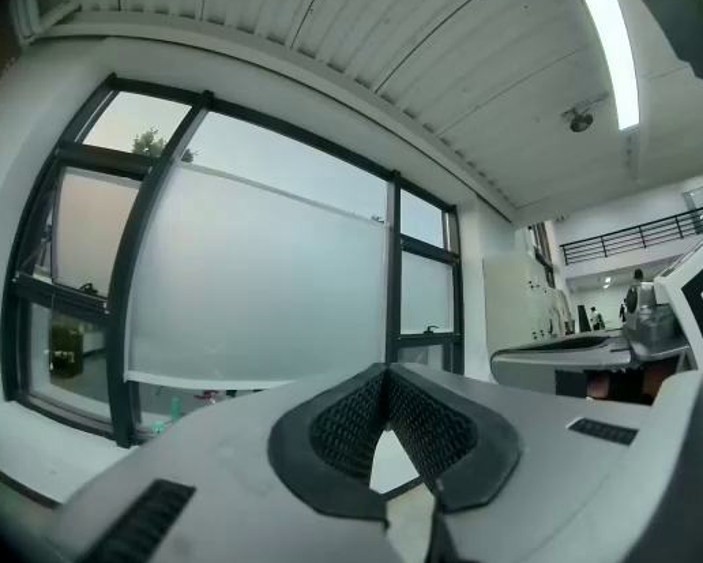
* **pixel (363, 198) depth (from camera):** 166.5 centimeters
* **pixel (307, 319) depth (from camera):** 133.0 centimeters
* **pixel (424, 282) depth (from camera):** 183.7 centimeters
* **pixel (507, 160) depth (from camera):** 163.7 centimeters
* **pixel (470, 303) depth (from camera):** 188.1 centimeters
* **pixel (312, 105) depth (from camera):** 120.7 centimeters
